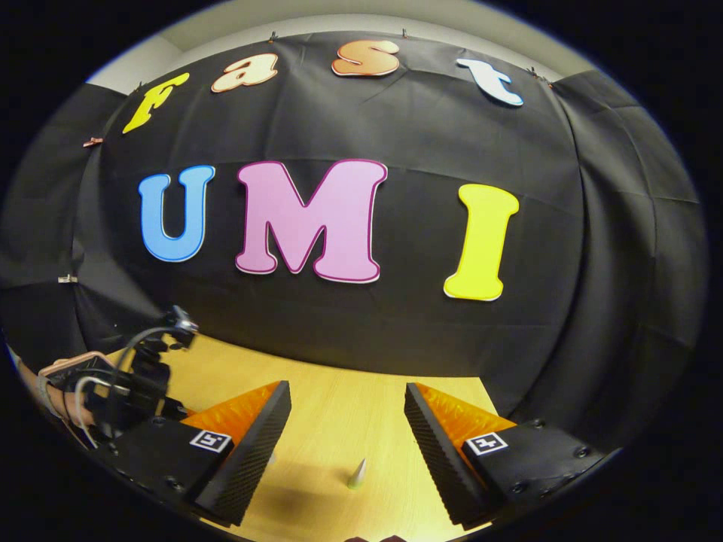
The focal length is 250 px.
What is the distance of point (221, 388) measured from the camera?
459 mm

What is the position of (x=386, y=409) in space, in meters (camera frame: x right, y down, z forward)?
(0.063, 0.360, 0.467)

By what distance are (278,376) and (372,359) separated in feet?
0.864

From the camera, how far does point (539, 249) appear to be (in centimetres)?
49.6

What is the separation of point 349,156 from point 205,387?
729mm

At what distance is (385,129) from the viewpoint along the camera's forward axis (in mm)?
466

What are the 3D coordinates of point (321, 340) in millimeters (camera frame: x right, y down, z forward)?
(-106, 211, 610)

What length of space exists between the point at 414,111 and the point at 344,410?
81.3 cm

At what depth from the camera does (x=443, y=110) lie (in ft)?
1.455

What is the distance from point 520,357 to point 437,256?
0.464 m

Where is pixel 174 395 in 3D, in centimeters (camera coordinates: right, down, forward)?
(-46.0, 35.0, 37.9)

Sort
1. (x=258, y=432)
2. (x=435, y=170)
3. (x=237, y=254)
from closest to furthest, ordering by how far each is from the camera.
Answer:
(x=258, y=432)
(x=435, y=170)
(x=237, y=254)

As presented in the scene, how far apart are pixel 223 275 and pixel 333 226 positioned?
334 mm

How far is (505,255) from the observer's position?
509 millimetres

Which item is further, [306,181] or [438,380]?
[438,380]

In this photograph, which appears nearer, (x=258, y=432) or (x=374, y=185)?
(x=258, y=432)

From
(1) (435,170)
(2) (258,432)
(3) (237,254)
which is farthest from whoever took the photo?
(3) (237,254)

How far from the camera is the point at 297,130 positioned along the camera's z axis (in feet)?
1.556

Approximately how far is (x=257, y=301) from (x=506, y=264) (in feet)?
2.107

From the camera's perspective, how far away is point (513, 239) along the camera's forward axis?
0.499 m

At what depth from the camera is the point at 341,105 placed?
0.458 meters

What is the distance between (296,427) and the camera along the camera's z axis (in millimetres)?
378
